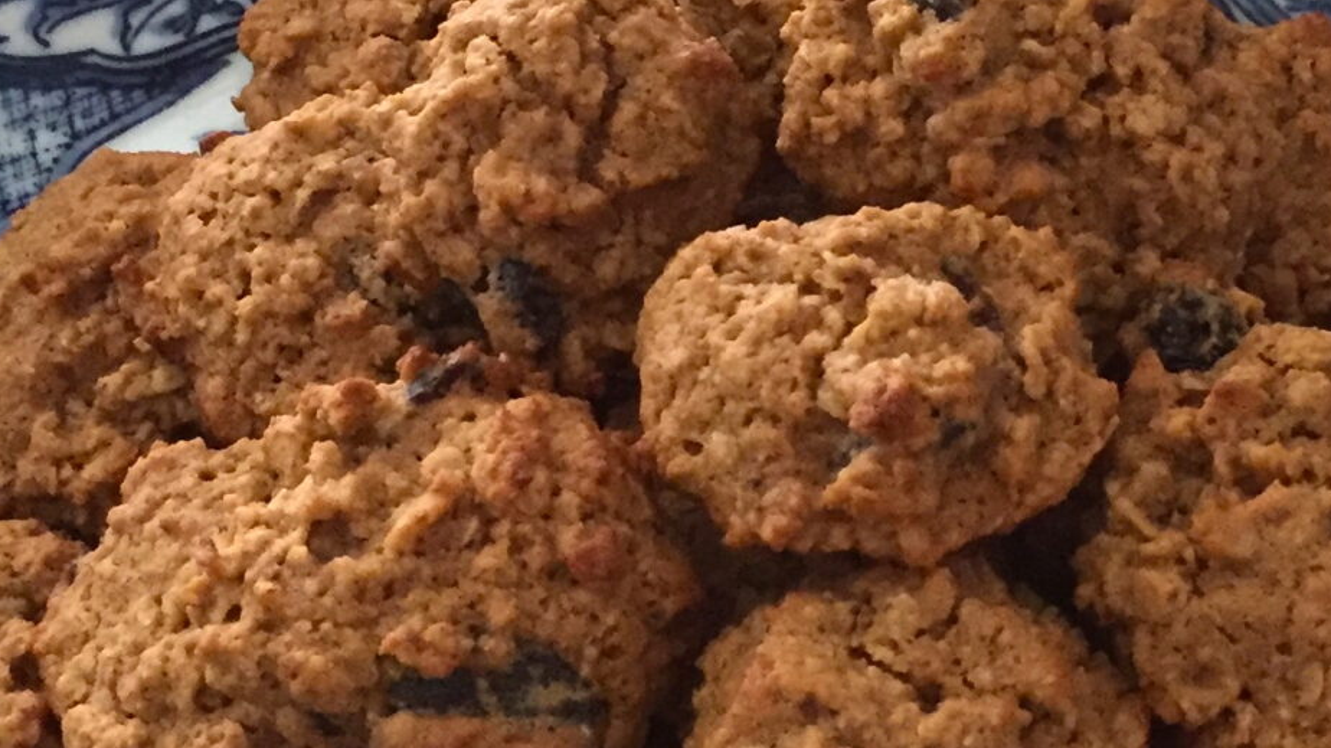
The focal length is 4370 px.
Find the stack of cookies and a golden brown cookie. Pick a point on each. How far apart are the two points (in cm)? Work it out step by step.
Stack of cookies: at (767, 719), depth ≈ 44.6 cm
Golden brown cookie: at (365, 631), depth ≈ 45.2 cm
Gap in the image plane ≈ 4.2 cm
Depth gap = 45.2 - 44.6 = 0.6 cm
Total distance = √(gap in the image plane² + depth gap²) = √(4.2² + 0.6²) = 4.2 cm
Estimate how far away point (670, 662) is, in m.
0.464
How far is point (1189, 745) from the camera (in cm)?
46.2
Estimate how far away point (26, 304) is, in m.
0.503
